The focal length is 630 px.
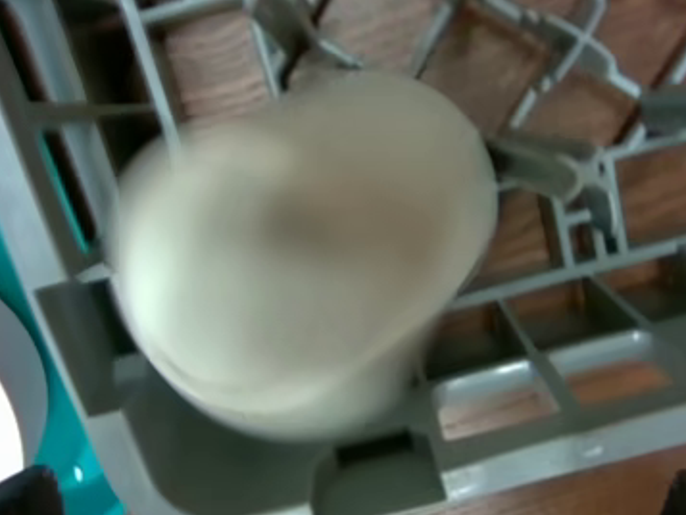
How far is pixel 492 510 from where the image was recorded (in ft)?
0.826

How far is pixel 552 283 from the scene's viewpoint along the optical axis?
0.212 metres

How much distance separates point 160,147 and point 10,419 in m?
0.095

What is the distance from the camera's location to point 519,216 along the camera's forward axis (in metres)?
0.220

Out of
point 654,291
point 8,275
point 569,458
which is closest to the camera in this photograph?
point 569,458

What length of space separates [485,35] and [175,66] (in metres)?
0.102

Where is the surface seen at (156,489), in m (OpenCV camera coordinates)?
(-0.040, 0.050, 0.134)

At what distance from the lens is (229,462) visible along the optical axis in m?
0.152

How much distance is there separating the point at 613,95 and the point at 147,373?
0.168 meters

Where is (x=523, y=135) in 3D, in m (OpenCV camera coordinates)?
(0.055, -0.037, 0.189)

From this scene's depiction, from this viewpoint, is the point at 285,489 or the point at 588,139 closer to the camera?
the point at 285,489

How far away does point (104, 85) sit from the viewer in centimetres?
18.9

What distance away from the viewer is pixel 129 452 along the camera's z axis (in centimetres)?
13.2

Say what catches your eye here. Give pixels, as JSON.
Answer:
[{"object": "tiny white cup", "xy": [306, 248]}]

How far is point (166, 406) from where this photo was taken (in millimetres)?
146

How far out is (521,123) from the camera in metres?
0.198

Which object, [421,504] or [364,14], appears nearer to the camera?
[421,504]

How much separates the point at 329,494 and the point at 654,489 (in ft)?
0.568
